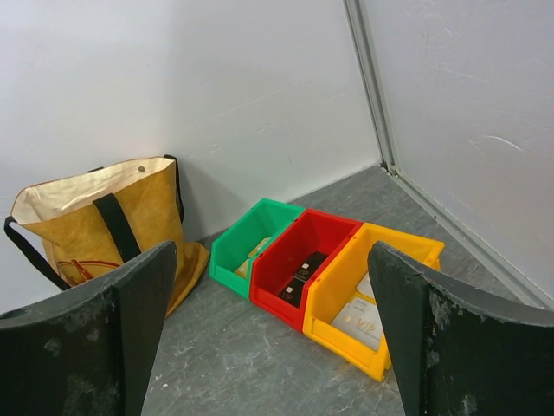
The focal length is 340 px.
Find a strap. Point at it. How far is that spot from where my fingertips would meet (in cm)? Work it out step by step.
Where the fingertips would meet: at (270, 249), depth ≈ 14.9 cm
Strap: at (108, 207), depth ≈ 51.5 cm
Forward = object depth - fingertip depth = 51.5 - 14.9 = 36.6 cm
Right of the fingertips ≈ -25.3 cm
Down from the fingertips ≈ -2.0 cm
Straight-line distance = sqrt(forward^2 + right^2 + down^2) = sqrt(36.6^2 + (-25.3)^2 + (-2.0)^2) = 44.5 cm
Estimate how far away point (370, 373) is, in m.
0.38
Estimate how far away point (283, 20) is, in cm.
64.7
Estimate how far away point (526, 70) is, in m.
0.33
